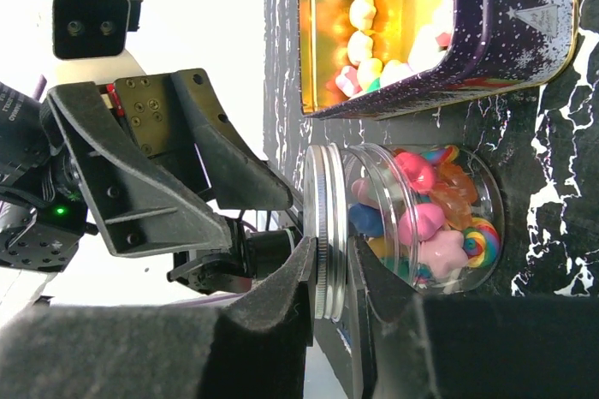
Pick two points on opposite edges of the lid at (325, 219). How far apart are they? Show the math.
Real size ≈ 7.1 cm
Opposite edges: (325, 146), (325, 318)
Apparent size = 318 − 146 = 172 px
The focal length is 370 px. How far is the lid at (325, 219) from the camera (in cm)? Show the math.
Distance = focal length × real size / apparent size = 370 × 7.1 / 172 = 15.3 cm
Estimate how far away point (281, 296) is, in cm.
8.6
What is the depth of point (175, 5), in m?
0.60
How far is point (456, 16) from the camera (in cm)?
11.4
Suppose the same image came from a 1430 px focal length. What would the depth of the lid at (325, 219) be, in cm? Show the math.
Distance = focal length × real size / apparent size = 1430 × 7.1 / 172 = 59.0 cm
